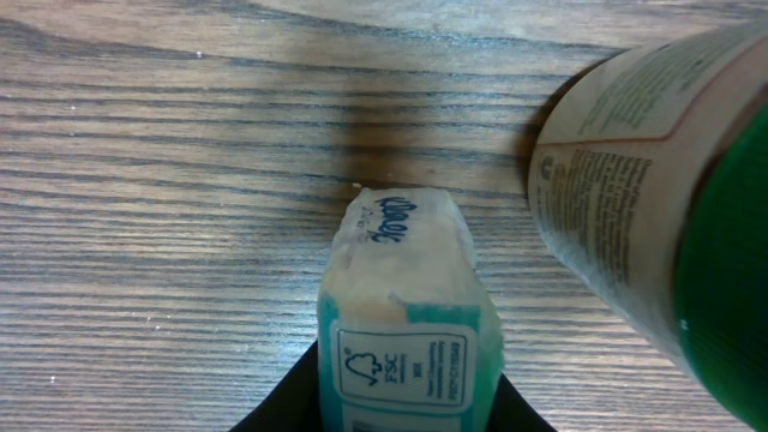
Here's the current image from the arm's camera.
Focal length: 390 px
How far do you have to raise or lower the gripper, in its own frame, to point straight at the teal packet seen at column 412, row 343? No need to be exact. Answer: up 3 cm
